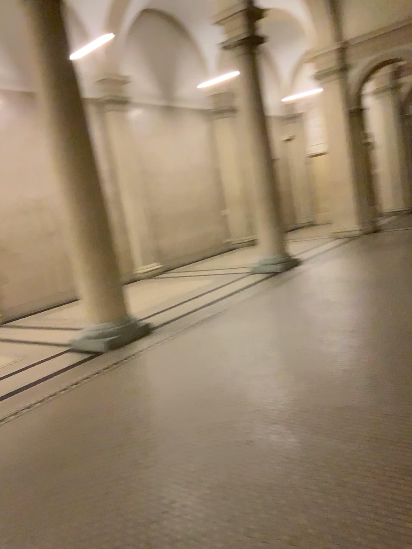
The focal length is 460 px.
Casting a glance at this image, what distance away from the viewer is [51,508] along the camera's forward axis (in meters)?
2.39

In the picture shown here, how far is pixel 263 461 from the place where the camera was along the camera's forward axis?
2467mm

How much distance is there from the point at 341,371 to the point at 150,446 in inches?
60.7

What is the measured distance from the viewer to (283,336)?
179 inches

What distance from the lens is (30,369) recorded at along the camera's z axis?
4895 mm

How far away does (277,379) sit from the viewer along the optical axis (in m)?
3.53

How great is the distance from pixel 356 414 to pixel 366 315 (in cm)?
205

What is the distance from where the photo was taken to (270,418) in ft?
9.61

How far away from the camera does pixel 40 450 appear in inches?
121

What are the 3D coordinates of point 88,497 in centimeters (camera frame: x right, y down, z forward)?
(-62, 122, 243)

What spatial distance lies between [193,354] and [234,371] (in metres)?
0.77

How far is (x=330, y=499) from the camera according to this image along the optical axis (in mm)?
2076

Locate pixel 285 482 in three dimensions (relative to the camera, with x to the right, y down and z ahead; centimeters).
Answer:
(40, 106, 225)

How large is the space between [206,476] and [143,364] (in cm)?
219

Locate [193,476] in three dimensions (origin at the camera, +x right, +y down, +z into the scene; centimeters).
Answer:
(-6, 111, 245)

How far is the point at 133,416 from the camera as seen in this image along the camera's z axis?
132 inches
